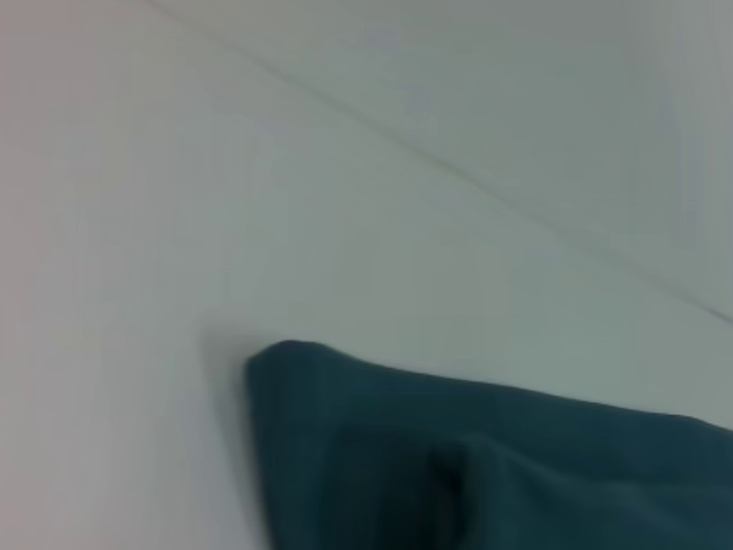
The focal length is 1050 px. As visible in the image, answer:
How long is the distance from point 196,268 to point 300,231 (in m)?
0.04

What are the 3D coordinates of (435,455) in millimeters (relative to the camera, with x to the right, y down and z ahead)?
(17, 45, 264)

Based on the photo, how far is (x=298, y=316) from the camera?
0.910 feet

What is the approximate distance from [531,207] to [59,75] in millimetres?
181

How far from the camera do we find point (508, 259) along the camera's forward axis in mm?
360

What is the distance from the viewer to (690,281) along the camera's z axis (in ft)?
1.43

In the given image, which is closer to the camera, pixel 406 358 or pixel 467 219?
pixel 406 358

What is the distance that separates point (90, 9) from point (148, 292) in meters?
0.10

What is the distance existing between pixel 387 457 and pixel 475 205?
135 mm

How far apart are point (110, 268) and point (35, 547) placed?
0.07 m

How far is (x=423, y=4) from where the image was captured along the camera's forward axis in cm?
44.2

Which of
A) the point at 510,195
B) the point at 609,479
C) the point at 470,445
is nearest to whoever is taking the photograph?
the point at 470,445

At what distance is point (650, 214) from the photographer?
45.4 centimetres

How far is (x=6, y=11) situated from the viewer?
28.3 centimetres

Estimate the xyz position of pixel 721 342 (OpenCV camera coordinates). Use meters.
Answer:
(0.142, 0.027, 0.420)

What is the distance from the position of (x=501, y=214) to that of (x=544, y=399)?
0.273 feet

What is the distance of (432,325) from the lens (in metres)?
0.31

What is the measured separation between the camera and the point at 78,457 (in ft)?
0.69

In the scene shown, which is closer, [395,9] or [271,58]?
[271,58]

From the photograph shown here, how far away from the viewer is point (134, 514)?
0.691 feet

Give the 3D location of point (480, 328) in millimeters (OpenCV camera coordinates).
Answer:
(35, 17, 324)

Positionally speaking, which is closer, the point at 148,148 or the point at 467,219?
the point at 148,148

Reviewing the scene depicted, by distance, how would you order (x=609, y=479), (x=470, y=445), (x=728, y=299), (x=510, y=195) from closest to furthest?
(x=470, y=445), (x=609, y=479), (x=510, y=195), (x=728, y=299)
